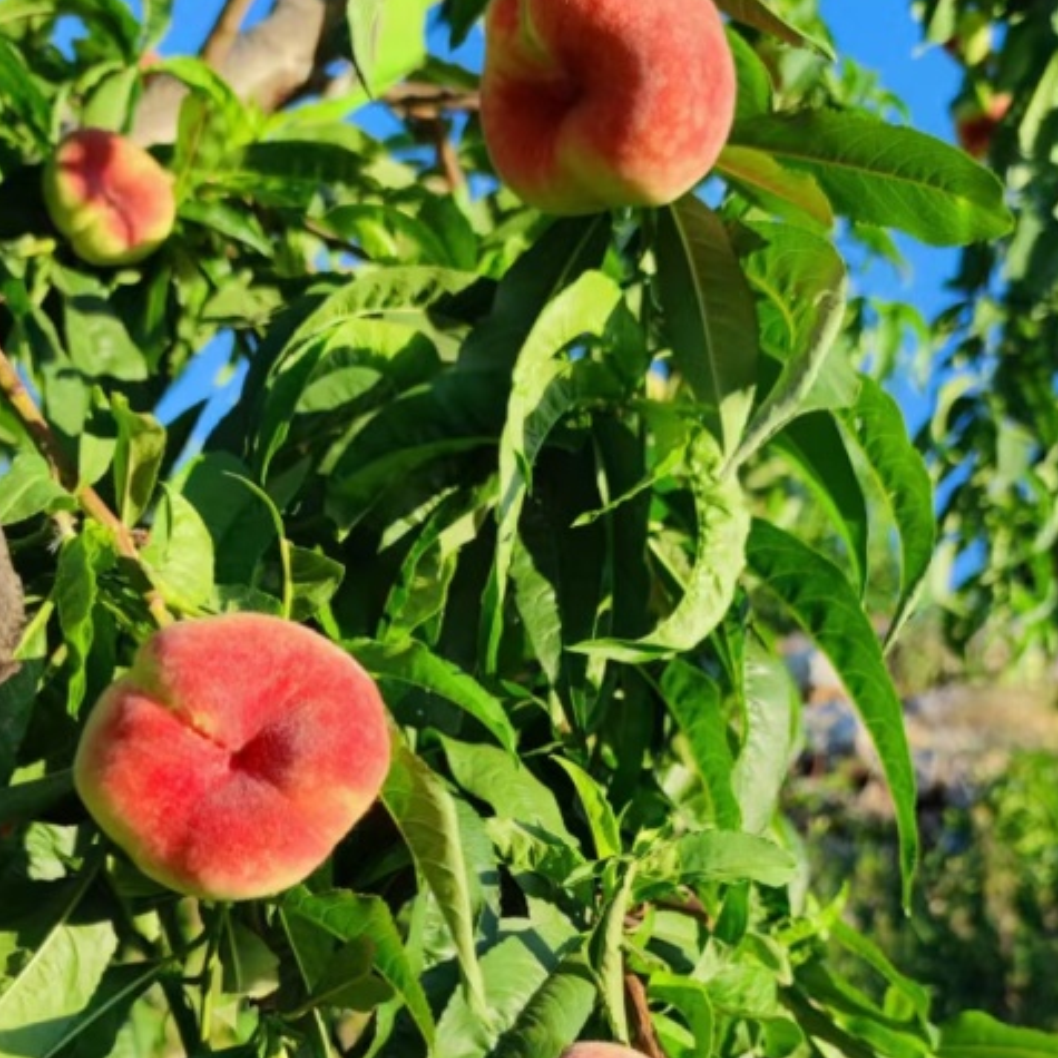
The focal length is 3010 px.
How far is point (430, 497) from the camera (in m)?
0.755
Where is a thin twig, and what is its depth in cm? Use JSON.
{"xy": [47, 437], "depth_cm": 69.4}
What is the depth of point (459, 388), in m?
0.731
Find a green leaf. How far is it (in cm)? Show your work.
Location: (544, 408)
Opposite edges: (482, 658), (589, 270)
Size in pixels = √((589 − 482)² + (658 − 270)²) = 402 px
True size ≈ 9.5 cm
Depth = focal length × true size / size in pixels = 3010 × 9.5 / 402 = 71.1 cm
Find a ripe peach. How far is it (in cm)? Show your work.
Location: (234, 753)
Opposite edges: (87, 807), (381, 700)
Size in pixels = √((381 − 87)² + (807 − 700)²) = 313 px
True size ≈ 6.7 cm
Depth = focal length × true size / size in pixels = 3010 × 6.7 / 313 = 64.4 cm
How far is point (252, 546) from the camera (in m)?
0.719
